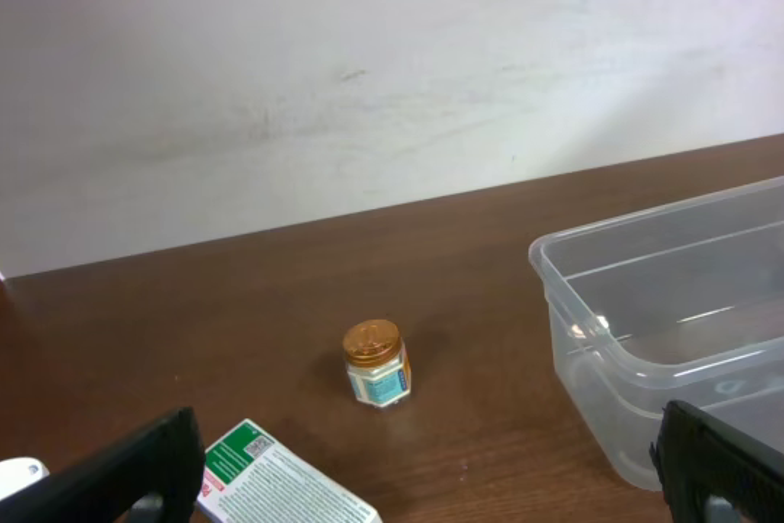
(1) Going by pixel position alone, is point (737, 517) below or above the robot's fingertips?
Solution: below
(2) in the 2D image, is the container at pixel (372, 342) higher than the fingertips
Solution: yes
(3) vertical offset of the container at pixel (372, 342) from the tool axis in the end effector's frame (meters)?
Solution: down by 0.114
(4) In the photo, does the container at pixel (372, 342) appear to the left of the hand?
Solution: yes
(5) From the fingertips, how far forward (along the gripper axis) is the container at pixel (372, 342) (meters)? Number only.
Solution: 0.189
